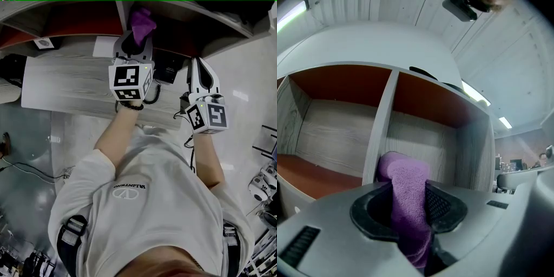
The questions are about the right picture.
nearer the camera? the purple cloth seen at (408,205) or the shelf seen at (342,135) the purple cloth
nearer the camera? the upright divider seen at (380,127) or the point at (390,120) the upright divider seen at (380,127)
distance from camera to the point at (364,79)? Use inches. 4.7 in
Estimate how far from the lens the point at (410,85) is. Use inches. 5.4 in
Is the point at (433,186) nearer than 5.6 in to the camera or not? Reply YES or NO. YES
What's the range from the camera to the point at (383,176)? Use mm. 90 mm
